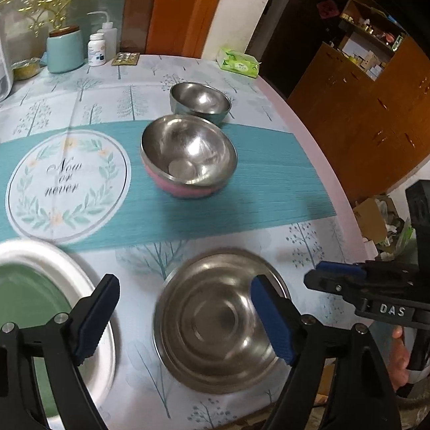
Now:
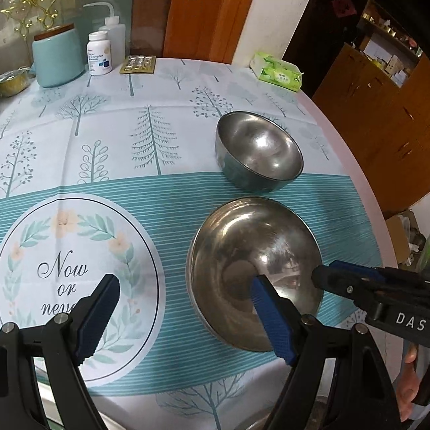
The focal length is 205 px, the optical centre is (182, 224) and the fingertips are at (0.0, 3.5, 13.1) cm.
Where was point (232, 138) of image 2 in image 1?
[182, 96]
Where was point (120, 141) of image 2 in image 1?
[110, 104]
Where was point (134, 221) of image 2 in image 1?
[115, 141]
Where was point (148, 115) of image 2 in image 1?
[130, 90]
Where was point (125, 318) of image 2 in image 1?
[101, 192]
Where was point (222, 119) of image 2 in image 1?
[174, 86]
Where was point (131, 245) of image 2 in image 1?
[111, 153]
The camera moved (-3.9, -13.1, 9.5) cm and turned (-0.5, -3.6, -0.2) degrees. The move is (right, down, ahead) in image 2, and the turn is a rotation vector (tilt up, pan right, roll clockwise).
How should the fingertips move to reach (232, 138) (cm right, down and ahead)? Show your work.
Match in image 1: (182, 96)
Lens distortion: too large to triangulate
Depth ≈ 22.0 cm
Right of the camera ≈ 5.8 cm
Down from the camera ≈ -10.1 cm
From the fingertips = (right, down, depth) - fingertips = (5.8, -10.1, 22.0) - (0.0, 3.5, 13.1) = (5.8, -13.6, 8.9) cm
Between the fingers? no
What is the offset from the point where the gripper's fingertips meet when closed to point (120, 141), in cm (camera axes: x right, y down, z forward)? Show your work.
Match in image 1: (110, 104)
Lens distortion: too large to triangulate
Depth ≈ 24.5 cm
Right of the camera ≈ -8.2 cm
Down from the camera ≈ -10.9 cm
From the fingertips = (right, down, depth) - fingertips = (-8.2, -10.9, 24.5) - (0.0, 3.5, 13.1) = (-8.2, -14.4, 11.4) cm
Between the fingers? no
